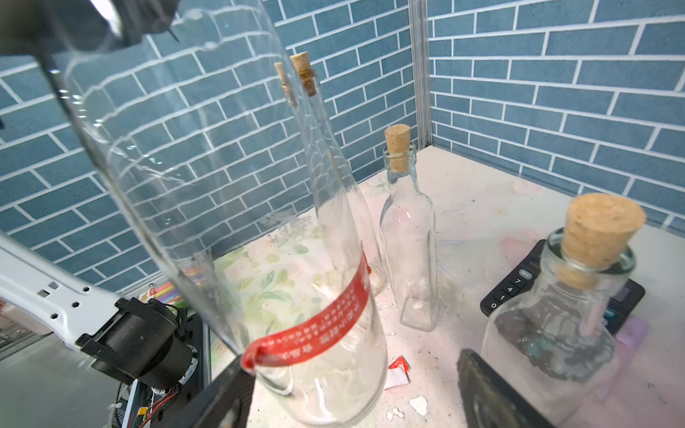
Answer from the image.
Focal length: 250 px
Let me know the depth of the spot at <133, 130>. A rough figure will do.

About 7cm

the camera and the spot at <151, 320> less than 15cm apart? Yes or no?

No

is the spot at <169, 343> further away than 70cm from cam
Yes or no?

No

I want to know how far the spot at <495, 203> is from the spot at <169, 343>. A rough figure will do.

About 63cm

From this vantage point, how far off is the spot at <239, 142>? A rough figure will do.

About 7cm

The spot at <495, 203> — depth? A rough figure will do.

About 51cm

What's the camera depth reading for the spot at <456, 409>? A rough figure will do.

About 28cm

